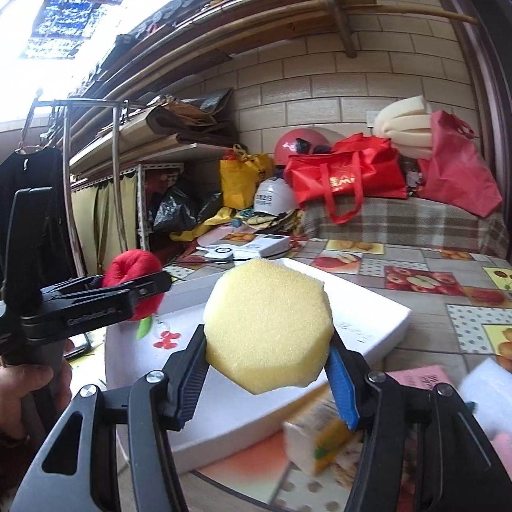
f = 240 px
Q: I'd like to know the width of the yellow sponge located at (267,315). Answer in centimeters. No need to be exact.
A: 6
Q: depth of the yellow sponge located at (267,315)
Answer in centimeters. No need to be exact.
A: 10
